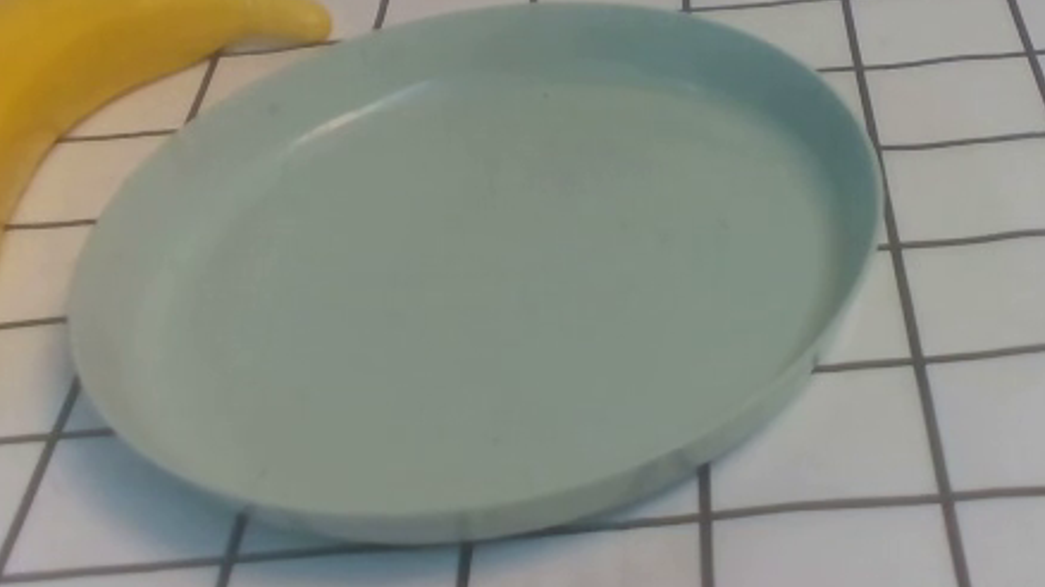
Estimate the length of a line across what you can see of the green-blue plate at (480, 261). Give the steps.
Actual size ≈ 18.6 cm
Opposite edges: (69, 333), (879, 217)
Size in the image = √((879 - 69)² + (333 - 217)²) = 818 px
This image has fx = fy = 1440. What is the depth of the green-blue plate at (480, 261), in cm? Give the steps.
Depth = focal length · actual size / size in the image = 1440 · 18.6 / 818 = 32.7 cm
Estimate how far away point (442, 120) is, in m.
0.407
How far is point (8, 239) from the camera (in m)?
0.388
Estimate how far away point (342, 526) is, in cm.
28.7
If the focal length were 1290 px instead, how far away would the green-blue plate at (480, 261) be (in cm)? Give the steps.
Depth = focal length · actual size / size in the image = 1290 · 18.6 / 818 = 29.3 cm
